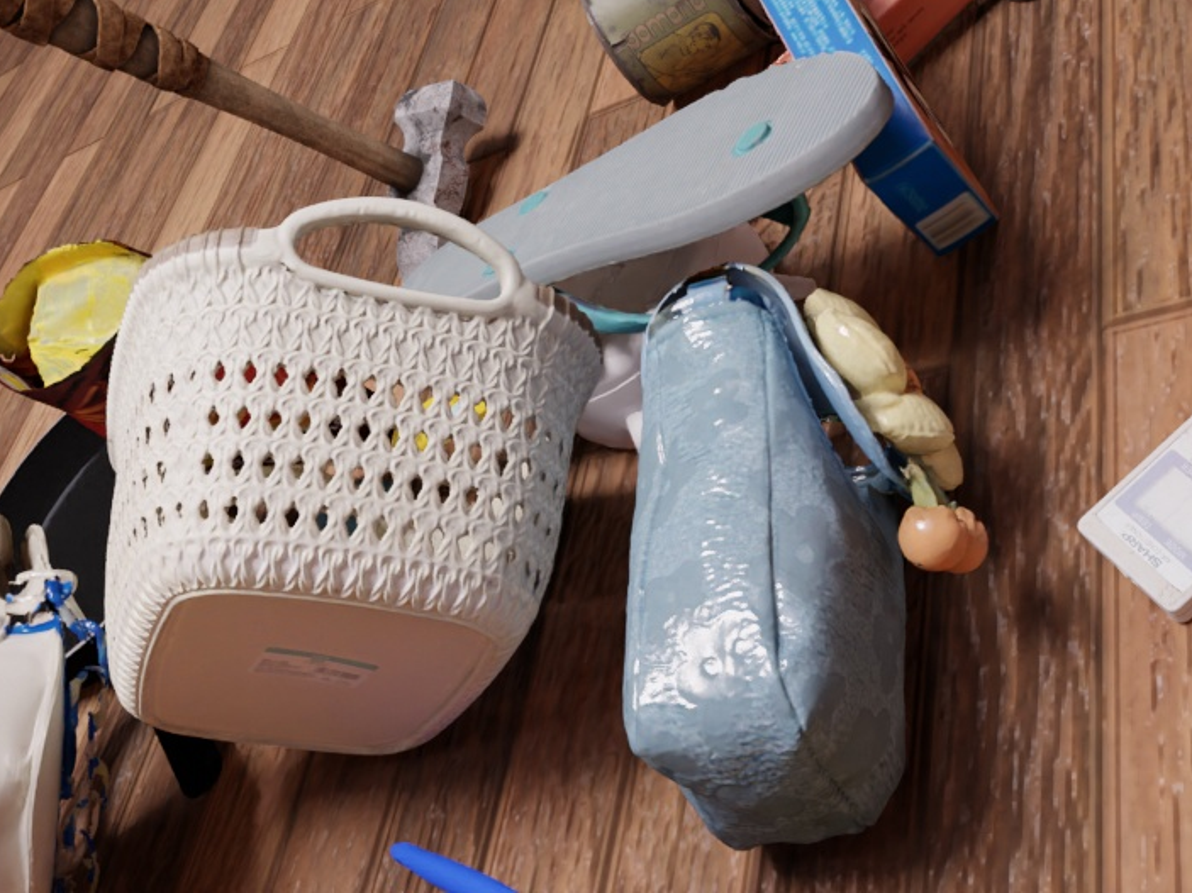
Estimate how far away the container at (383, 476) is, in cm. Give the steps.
Edges: (358, 195), (358, 756)
Real span ≈ 22.3 cm
Span in the image = 756 - 195 = 561 px
Focal length ≈ 1560 px
Depth = focal length · real span / span in the image = 1560 · 22.3 / 561 = 62.0 cm
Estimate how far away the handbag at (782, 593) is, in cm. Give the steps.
Edges: (759, 267), (752, 849)
Real span ≈ 19.7 cm
Span in the image = √((759 - 752)² + (849 - 267)²) = 582 px
Depth = focal length · real span / span in the image = 1560 · 19.7 / 582 = 52.8 cm
